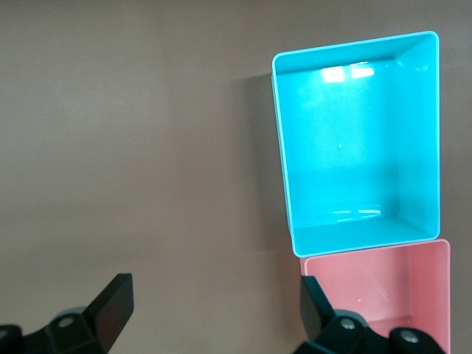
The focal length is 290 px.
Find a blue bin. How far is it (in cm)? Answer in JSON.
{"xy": [358, 102], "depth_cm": 51.7}
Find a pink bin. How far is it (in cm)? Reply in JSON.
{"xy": [395, 285], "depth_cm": 58.2}
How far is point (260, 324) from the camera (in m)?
0.599
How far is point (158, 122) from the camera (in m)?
0.520
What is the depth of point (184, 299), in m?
0.587
